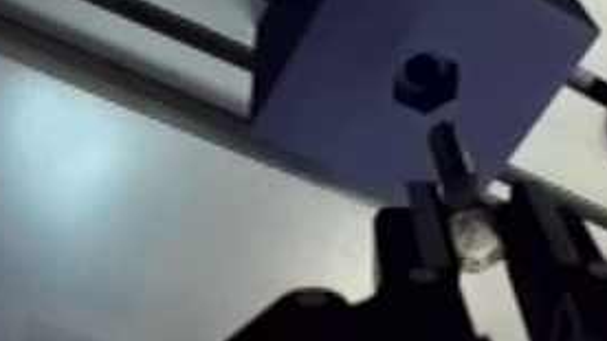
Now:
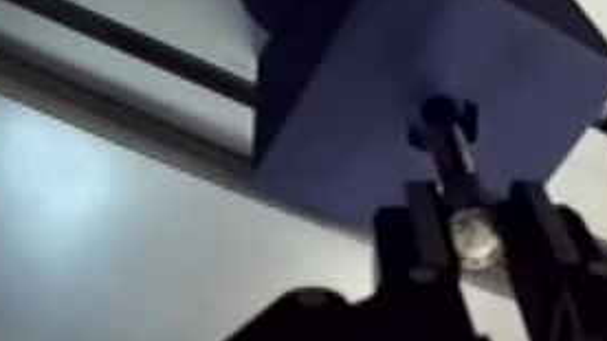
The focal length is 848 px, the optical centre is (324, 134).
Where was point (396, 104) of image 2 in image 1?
[384, 66]
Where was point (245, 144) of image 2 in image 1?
[242, 105]
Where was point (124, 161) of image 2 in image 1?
[131, 122]
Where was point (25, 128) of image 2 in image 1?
[37, 92]
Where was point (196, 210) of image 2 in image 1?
[199, 170]
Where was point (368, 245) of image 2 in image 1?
[362, 204]
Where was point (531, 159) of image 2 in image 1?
[509, 115]
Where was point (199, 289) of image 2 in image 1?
[202, 247]
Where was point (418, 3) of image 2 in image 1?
out of view
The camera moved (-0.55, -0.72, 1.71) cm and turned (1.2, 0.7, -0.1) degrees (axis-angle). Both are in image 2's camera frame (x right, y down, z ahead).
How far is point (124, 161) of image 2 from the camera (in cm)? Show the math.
In image 1: (131, 122)
Lens distortion: small
With the camera's turn undone = (131, 122) rotated by (-1.2, -0.7, 0.1) degrees = (120, 139)
Disparity in y = 139 − 161 = -22 px
Pixels from centre = 139 − 134 = 5 px
Depth = (focal length × move down − pixels from centre × move ahead) ÷ disparity = (848 × (-0.72) − 5 × 1.71) ÷ (-22) = (-610.56 − 8.55) ÷ (-22) = -619.11 ÷ (-22) = 28.1 cm
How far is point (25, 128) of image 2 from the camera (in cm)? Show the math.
In image 1: (37, 92)
Lens distortion: too large to triangulate
Depth ≈ 28.0 cm
